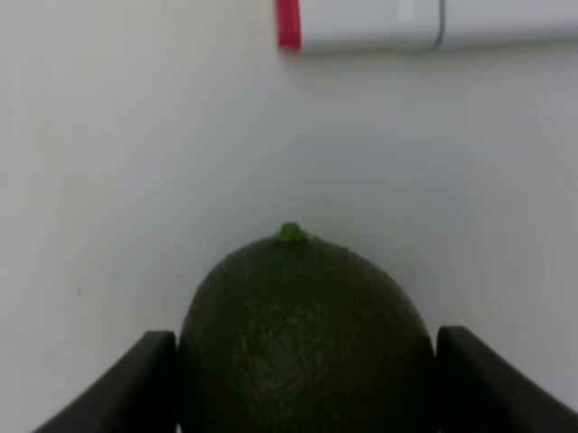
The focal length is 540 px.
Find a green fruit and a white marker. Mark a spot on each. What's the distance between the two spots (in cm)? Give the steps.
Green fruit: pixel (302, 326), depth: about 9.7 cm
White marker: pixel (362, 22), depth: about 13.0 cm
Gap in the image plane: about 6.8 cm
Depth gap = 13.0 - 9.7 = 3.3 cm
Distance = sqrt(gap in the image plane^2 + depth gap^2) = sqrt(6.8^2 + 3.3^2) = 7.6 cm
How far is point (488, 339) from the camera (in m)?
0.171
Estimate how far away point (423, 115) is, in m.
0.148
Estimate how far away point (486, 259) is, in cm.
16.3
